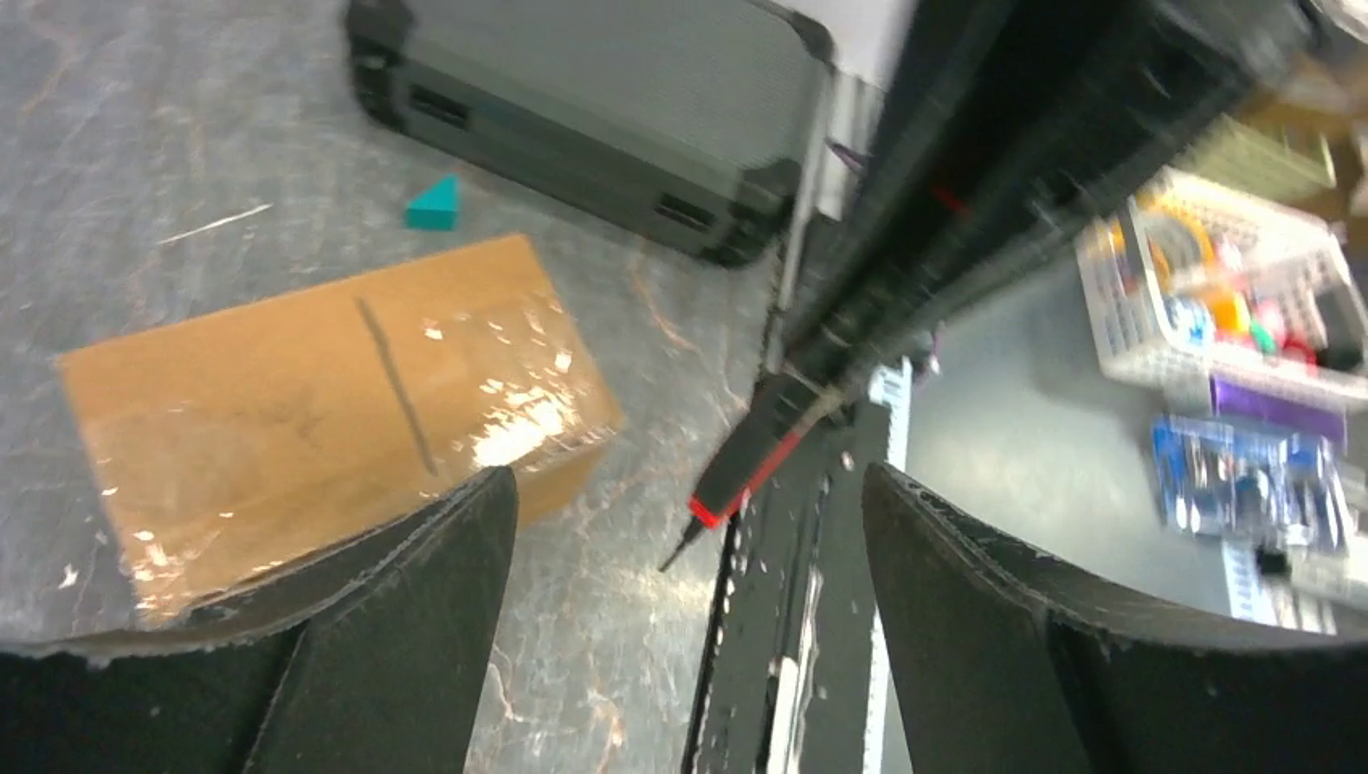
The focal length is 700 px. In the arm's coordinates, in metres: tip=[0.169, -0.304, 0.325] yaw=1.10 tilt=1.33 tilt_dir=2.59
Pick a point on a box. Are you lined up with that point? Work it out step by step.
Box: at (287, 415)
Going straight down, the gripper lands at: (539, 634)
Offset right in the picture ≈ -0.121 m
Offset up in the picture ≈ 0.065 m
Picture right, in the arm's axes = (cos(yaw), sin(yaw)) = (cos(1.10), sin(1.10)) = (0.454, 0.891)
Picture up, in the arm's axes = (-sin(yaw), cos(yaw)) = (-0.891, 0.454)
Move = offset right * picture right + offset up * picture up = -0.121 * (0.454, 0.891) + 0.065 * (-0.891, 0.454) = (-0.113, -0.078) m
Target = tip + move = (0.169, -0.304) + (-0.113, -0.078) = (0.056, -0.382) m
Distance to move = sqrt((-0.113)^2 + (-0.078)^2) = 0.137 m
Lined up (within 0.02 m)? 0.137 >= 0.02, so no
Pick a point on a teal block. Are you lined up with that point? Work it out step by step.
Teal block: at (429, 216)
Going straight down, the gripper lands at: (539, 634)
Offset right in the picture ≈ -0.102 m
Offset up in the picture ≈ 0.278 m
Picture right, in the arm's axes = (cos(yaw), sin(yaw)) = (cos(1.10), sin(1.10)) = (0.454, 0.891)
Picture up, in the arm's axes = (-sin(yaw), cos(yaw)) = (-0.891, 0.454)
Move = offset right * picture right + offset up * picture up = -0.102 * (0.454, 0.891) + 0.278 * (-0.891, 0.454) = (-0.294, 0.035) m
Target = tip + move = (0.169, -0.304) + (-0.294, 0.035) = (-0.125, -0.269) m
Distance to move = sqrt((-0.294)^2 + 0.035^2) = 0.296 m
Lined up (within 0.02 m)? 0.296 >= 0.02, so no
